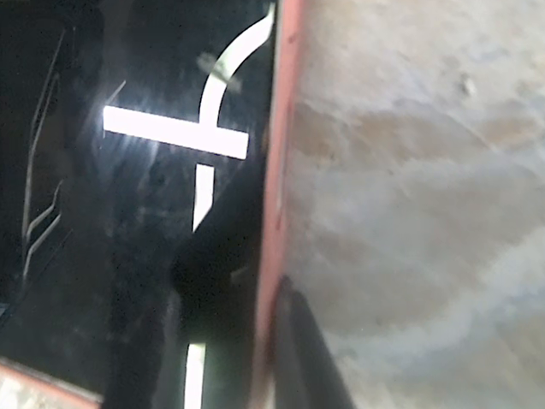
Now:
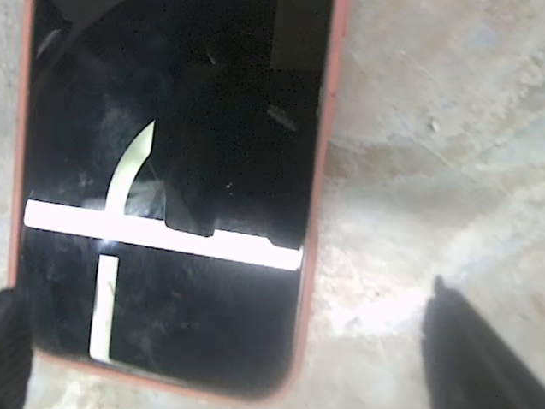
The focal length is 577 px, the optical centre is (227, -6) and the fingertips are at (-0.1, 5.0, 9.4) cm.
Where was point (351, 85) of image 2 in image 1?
[337, 23]
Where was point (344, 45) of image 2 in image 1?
out of view
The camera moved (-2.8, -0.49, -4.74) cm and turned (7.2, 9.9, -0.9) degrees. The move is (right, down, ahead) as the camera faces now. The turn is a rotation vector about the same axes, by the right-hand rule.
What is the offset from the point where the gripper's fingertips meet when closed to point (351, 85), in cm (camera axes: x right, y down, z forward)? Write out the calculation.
In image 1: (337, 23)
Lens distortion: small
With the camera's turn undone = (337, 23) rotated by (-7.2, -9.9, 0.9) degrees = (236, 96)
Disparity in x = 236 - 351 = -115 px
Pixels from centre = 236 - 227 = 9 px
Depth = (focal length · move right - pixels from centre · move ahead) / disparity = (577 · (-2.8) - 9 · (-4.74)) / (-115) = (-1615.6 - (-42.66)) / (-115) = -1572.94 / (-115) = 13.7 cm
Right of the camera ≈ 2.9 cm
Down from the camera ≈ 2.0 cm
From the fingertips = (right, down, depth) - fingertips = (2.9, 2.0, 13.7) - (-0.1, 5.0, 9.4) = (3.0, -3.0, 4.3) cm
Between the fingers? no
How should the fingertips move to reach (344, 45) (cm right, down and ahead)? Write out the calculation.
In image 1: out of view, so can't triangulate
Depth by eye ≈ 13.6 cm
Right of the camera = (x - centre x) · depth / focal length = (344 - 227) · 13.6 / 577 = 2.8 cm
Down from the camera = (y - centre y) · depth / focal length = (45 - (-6)) · 13.6 / 577 = 1.2 cm
From the fingertips = (right, down, depth) - fingertips = (2.8, 1.2, 13.6) - (-0.1, 5.0, 9.4) = (2.9, -3.8, 4.2) cm
Between the fingers? no
